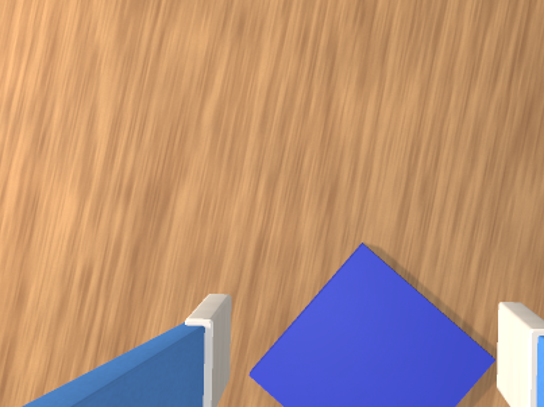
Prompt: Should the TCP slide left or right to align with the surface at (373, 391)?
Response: Right

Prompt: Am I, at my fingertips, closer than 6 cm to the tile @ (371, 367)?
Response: No

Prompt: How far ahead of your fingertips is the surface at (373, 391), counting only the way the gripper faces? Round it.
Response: 8 cm

